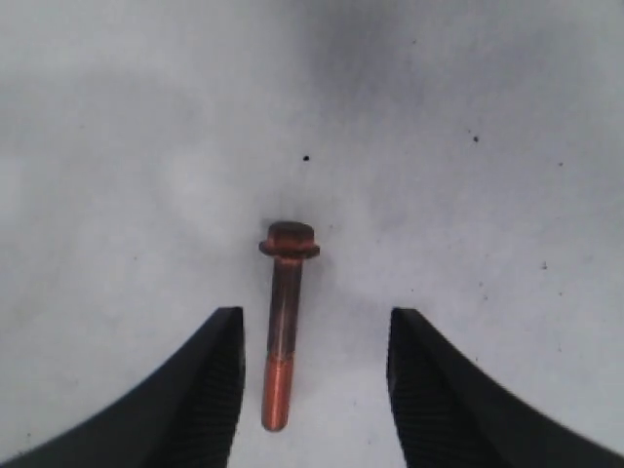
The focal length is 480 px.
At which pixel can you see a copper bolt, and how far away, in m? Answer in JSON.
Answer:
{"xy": [285, 323], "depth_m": 0.170}

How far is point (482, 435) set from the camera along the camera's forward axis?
0.220 feet

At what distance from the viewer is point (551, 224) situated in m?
0.170

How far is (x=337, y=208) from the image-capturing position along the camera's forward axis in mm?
173

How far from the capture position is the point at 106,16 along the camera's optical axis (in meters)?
0.173

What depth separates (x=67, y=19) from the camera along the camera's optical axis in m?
0.174

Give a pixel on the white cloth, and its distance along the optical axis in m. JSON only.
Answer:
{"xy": [487, 97], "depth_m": 0.169}

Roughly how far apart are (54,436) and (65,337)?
0.127ft

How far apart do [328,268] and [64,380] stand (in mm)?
108

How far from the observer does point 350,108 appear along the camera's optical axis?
0.562 ft

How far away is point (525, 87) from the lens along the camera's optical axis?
168 mm

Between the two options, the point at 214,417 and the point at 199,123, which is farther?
the point at 199,123

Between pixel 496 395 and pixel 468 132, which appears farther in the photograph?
pixel 468 132

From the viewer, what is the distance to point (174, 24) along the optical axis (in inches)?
6.79

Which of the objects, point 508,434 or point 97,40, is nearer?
point 508,434

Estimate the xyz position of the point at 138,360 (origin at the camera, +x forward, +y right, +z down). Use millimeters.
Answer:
(180, -65, 55)

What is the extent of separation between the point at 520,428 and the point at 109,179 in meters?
0.156

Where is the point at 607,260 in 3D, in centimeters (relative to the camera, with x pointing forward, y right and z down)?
(16.9, 10.3, 1.7)
